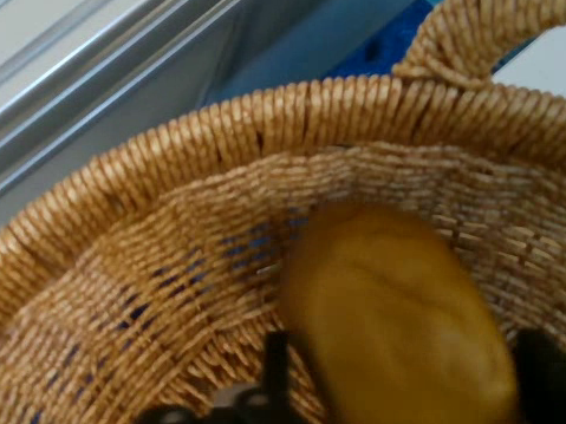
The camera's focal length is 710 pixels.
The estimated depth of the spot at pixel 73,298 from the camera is 200 millimeters.
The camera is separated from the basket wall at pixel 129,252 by 202 millimeters.
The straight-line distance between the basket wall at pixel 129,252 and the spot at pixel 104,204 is 22 millimeters.
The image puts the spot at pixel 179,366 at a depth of 228 millimeters.
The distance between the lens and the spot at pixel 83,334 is 209 millimeters.
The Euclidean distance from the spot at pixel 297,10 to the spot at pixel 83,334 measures 274 millimeters.
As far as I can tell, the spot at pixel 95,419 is 220 millimeters from the camera.
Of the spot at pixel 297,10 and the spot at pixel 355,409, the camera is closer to the spot at pixel 355,409.
